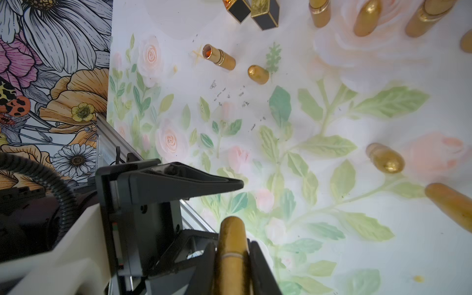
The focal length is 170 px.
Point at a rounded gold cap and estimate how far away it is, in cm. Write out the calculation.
Position in the image: (371, 10)
Opposite edges: (358, 14), (377, 21)
Size in the image = √((377 − 358)² + (21 − 14)²) = 20 px
Physical size ≈ 1.8 cm
Distance from the camera = focal length × physical size ÷ size in the image = 170 × 1.8 ÷ 20 = 15.3 cm
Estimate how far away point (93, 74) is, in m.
0.490
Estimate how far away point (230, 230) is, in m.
0.105
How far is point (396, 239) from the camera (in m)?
0.191
